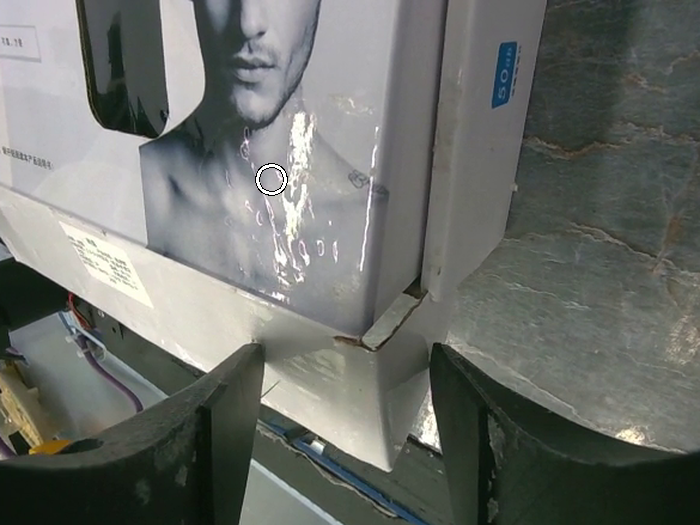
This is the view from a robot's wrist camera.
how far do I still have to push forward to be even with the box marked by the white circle Approx. 1.5 cm.
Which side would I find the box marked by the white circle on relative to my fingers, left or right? Left.
